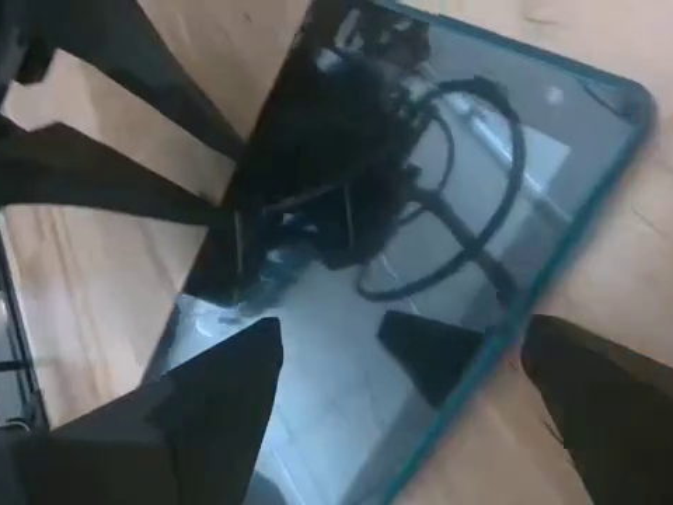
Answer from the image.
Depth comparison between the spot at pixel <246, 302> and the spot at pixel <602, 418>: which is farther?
spot at pixel <246, 302>
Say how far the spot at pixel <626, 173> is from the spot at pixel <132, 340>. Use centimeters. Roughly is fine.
19
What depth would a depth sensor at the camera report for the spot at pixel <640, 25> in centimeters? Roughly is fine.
9
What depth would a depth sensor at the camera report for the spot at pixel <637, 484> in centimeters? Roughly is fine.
7
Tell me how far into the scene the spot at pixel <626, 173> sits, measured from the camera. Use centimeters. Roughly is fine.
9
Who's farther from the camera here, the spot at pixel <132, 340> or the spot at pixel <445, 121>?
spot at pixel <132, 340>
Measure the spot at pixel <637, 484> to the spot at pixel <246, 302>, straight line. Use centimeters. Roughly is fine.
12
